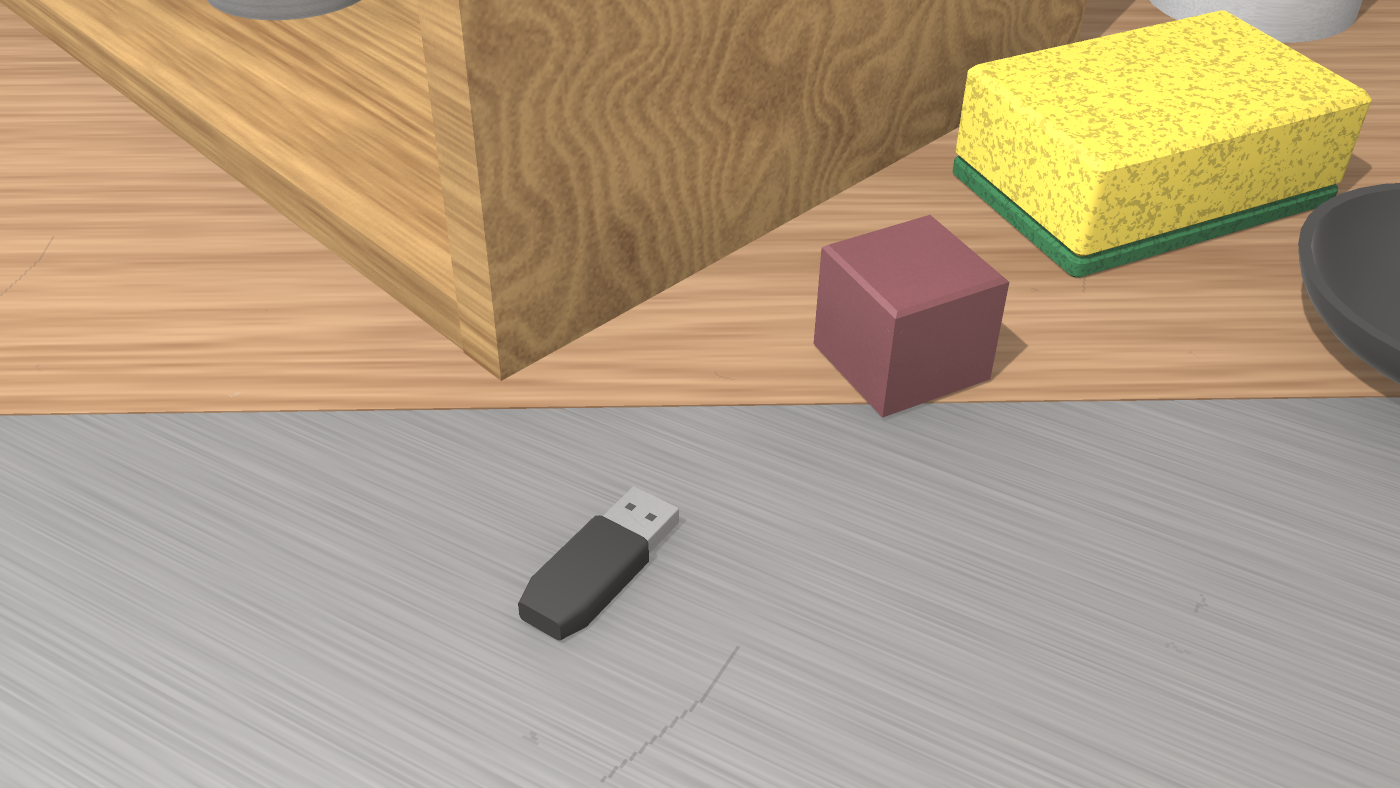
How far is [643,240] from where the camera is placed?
33.3 centimetres

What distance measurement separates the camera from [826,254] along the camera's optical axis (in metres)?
0.311

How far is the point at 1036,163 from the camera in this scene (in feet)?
1.163

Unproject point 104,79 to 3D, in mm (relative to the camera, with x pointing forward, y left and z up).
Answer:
(432, 192, 101)

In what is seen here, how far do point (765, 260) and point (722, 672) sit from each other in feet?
0.451

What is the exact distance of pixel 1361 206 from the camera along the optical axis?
34.7cm

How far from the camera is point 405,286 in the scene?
0.336 m

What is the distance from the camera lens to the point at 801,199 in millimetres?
373

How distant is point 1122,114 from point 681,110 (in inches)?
4.70

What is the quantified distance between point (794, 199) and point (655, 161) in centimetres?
6.2

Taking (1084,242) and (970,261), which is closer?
(970,261)

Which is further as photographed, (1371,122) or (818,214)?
(1371,122)

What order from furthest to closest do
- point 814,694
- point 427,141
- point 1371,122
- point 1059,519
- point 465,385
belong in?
point 1371,122
point 427,141
point 465,385
point 1059,519
point 814,694

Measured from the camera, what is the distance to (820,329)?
325mm

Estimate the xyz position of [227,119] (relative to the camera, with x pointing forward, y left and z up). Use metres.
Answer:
(0.385, 0.136, 0.079)

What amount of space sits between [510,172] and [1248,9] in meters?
0.296

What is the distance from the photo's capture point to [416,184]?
35.9 centimetres

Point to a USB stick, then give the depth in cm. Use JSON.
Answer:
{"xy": [596, 564], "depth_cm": 26.7}
